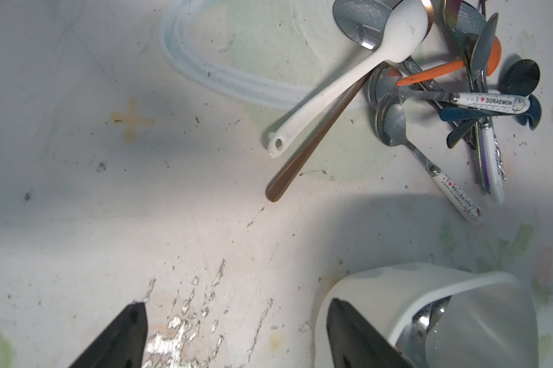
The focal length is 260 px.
lateral correction for the spoon @ (389, 114)	right
the spoon @ (389, 114) observed depth (cm)	21
gripper-frame up/down to the spoon @ (389, 114) (cm)	2 up
